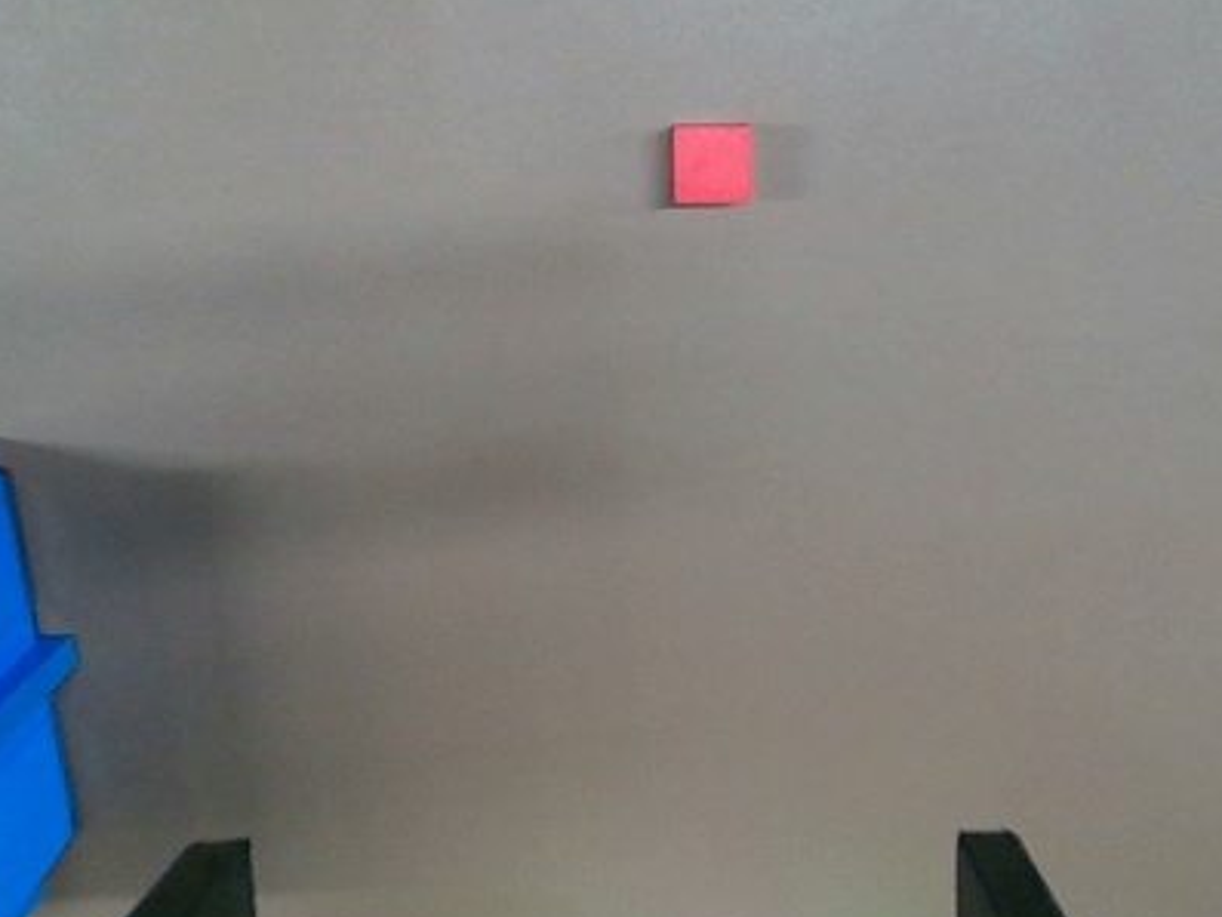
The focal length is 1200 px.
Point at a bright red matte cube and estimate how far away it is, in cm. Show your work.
Pixel: (712, 155)
Opposite edges: (714, 124), (714, 204)
Span in the image = 204 - 124 = 80 px
Actual span ≈ 3.6 cm
Depth = focal length * actual span / span in the image = 1200 * 3.6 / 80 = 54.0 cm
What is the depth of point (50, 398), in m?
0.605
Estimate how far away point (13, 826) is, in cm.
59.7
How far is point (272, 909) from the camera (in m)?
0.698
